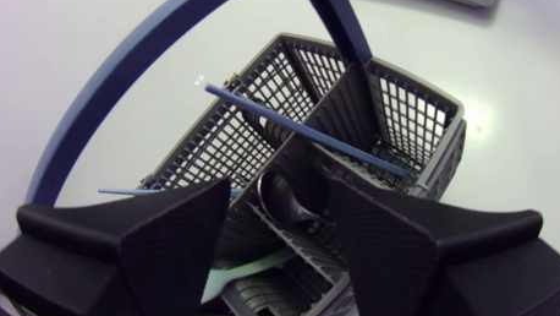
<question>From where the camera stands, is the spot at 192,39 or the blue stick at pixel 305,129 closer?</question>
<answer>blue stick at pixel 305,129</answer>
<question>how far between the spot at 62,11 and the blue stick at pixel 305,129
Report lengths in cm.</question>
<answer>60.2</answer>
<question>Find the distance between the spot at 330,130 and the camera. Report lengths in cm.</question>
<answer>17.8</answer>
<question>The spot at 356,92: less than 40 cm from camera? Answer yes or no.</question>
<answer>yes</answer>
